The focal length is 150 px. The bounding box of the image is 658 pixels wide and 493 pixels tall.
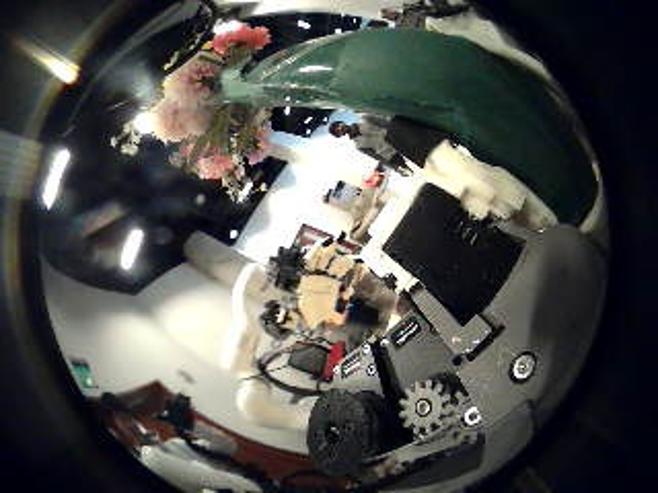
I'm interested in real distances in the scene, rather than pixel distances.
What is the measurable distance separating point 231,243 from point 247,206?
3.852 ft

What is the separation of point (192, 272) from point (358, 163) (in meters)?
4.51

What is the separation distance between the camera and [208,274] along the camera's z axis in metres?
2.40

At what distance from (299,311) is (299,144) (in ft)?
14.39

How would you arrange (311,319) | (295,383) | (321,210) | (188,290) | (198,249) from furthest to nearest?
(321,210) > (198,249) > (188,290) > (295,383) > (311,319)

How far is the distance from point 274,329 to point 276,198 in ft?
15.91

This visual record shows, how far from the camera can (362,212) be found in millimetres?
4371

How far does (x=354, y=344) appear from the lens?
2299 mm

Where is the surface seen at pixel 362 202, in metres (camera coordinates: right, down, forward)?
(1.072, -1.098, 4.052)

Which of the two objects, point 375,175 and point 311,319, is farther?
point 375,175

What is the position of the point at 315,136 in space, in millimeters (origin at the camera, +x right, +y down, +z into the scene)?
(-277, -3824, 4886)

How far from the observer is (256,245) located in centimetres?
408.1

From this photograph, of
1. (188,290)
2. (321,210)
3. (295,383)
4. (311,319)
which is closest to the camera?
(311,319)

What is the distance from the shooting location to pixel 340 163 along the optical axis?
361.7 cm

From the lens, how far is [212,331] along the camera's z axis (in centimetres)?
160.2

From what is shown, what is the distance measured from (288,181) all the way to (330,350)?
15.709 ft

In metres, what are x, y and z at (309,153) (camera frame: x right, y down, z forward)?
(-0.354, -2.297, 3.609)

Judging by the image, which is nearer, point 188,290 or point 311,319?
point 311,319

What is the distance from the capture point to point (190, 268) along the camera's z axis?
7.844ft

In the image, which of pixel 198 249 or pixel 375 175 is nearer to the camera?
pixel 198 249

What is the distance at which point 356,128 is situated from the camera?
1.42 meters

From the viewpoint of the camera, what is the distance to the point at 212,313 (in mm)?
1865

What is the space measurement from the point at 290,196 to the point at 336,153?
1.93m
